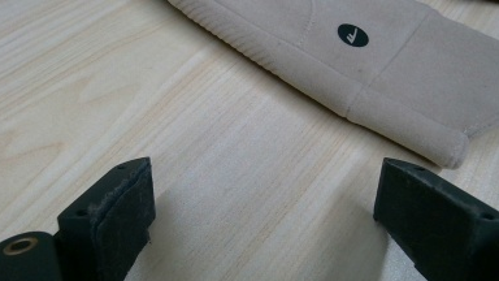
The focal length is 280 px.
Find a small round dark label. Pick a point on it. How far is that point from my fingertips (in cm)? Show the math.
Where the fingertips would meet: at (264, 175), depth ≈ 11.4 cm
Small round dark label: at (352, 35), depth ≈ 12.9 cm
Ahead = object depth − fingertip depth = 12.9 − 11.4 = 1.5 cm
Right of the fingertips ≈ 4.2 cm
Down from the fingertips ≈ -6.3 cm
Straight-line distance = √(ahead² + right² + down²) = √(1.5² + 4.2² + (-6.3)²) = 7.7 cm
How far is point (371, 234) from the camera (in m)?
0.10
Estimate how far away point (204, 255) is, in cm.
9.8
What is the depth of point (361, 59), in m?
0.12
